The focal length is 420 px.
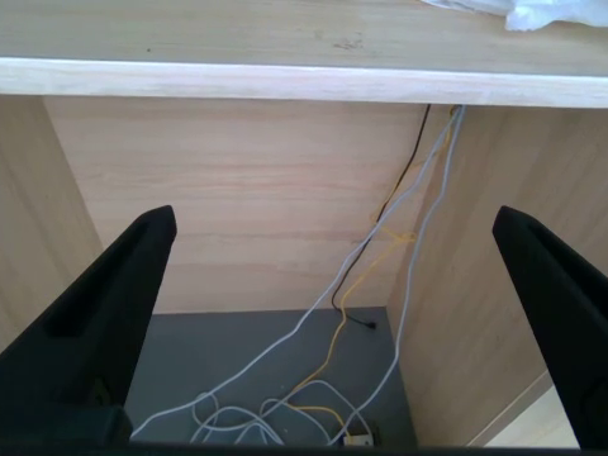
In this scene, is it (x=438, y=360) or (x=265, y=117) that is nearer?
(x=265, y=117)

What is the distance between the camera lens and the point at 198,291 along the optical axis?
1063 mm

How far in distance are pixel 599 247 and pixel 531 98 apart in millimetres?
315

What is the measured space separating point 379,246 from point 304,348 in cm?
33.8

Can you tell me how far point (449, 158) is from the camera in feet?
2.540

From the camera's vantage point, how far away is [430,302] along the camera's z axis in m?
0.885

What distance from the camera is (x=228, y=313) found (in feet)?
3.715

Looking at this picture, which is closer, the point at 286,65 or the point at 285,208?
the point at 286,65

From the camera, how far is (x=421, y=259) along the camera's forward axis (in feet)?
3.027

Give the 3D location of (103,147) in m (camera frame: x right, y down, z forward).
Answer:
(-0.358, -0.143, 0.742)

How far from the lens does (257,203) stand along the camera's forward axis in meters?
0.875

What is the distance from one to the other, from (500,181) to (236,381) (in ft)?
2.478

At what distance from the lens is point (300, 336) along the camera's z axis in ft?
3.597

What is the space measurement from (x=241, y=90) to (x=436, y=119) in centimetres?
60.2

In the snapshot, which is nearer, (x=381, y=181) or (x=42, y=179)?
(x=42, y=179)

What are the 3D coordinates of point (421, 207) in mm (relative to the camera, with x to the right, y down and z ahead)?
(256, -44, 905)

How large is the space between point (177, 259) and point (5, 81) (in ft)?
2.635

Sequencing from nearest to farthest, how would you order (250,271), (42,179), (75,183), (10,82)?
1. (10,82)
2. (42,179)
3. (75,183)
4. (250,271)

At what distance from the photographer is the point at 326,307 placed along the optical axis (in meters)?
1.150

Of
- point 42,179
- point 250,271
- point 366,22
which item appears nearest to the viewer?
point 366,22

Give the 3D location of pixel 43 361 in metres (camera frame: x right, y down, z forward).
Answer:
(-0.047, 0.024, 0.075)

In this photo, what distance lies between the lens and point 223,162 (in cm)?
79.7

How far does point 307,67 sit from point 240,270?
0.842 meters
